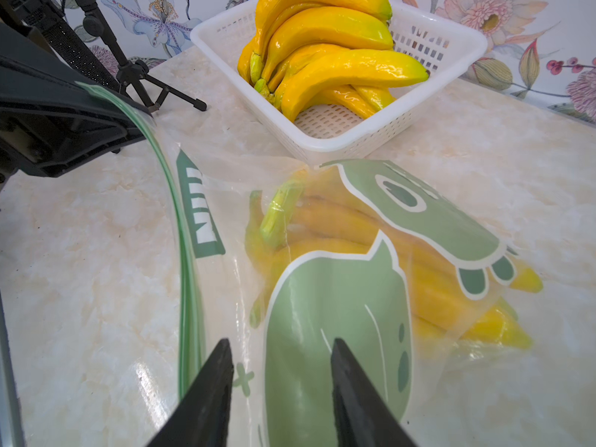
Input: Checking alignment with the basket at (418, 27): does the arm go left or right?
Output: right
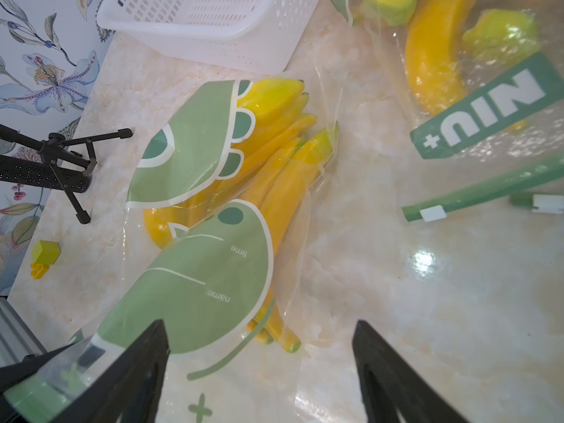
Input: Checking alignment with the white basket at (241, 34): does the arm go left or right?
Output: left
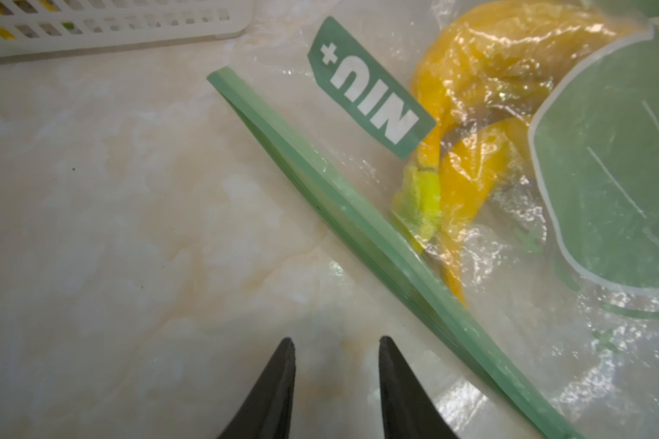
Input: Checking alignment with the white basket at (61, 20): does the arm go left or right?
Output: left
